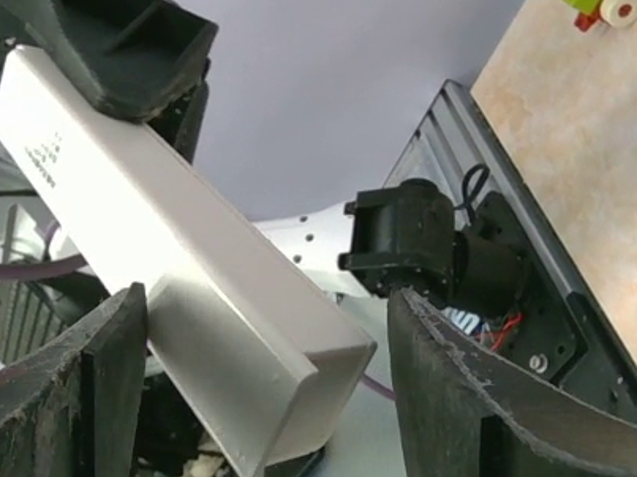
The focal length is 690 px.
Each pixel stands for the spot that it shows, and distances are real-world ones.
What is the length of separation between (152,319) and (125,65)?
0.092 metres

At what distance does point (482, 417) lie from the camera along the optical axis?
0.084 metres

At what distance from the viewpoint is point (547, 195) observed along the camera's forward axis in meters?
0.577

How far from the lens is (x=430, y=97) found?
811 mm

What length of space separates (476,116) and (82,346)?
2.191ft

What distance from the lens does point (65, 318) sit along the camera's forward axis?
2.668ft

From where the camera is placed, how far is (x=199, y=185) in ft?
0.545

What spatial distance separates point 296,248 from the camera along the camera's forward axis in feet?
1.776

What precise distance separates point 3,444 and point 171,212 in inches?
3.32

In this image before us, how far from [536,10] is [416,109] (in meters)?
0.194

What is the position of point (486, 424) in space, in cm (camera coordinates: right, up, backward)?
(2.0, -2.2, -8.3)

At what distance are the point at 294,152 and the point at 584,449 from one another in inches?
30.84

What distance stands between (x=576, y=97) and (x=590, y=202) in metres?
0.103

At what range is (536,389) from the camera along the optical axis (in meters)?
0.093

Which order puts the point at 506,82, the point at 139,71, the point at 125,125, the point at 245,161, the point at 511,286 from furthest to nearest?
the point at 245,161 → the point at 506,82 → the point at 511,286 → the point at 139,71 → the point at 125,125

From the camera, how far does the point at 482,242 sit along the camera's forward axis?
55.2 centimetres

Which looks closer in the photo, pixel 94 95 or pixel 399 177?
pixel 94 95

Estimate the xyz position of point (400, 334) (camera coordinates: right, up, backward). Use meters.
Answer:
(0.016, -0.018, -0.135)

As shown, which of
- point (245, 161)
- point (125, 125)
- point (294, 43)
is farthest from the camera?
point (245, 161)

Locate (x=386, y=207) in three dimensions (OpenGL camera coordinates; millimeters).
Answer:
(50, 24, -516)

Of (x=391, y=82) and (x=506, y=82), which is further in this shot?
(x=391, y=82)

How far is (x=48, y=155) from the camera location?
7.21 inches

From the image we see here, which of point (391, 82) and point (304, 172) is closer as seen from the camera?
point (391, 82)
